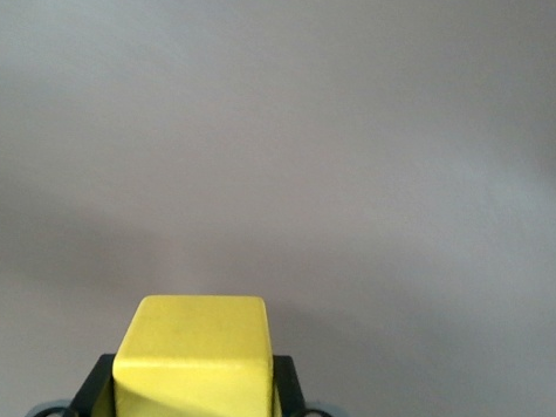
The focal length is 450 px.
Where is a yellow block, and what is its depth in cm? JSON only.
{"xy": [193, 363], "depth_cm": 13.4}
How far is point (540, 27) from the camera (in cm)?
25.6
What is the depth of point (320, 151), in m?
0.274
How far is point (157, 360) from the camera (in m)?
0.135
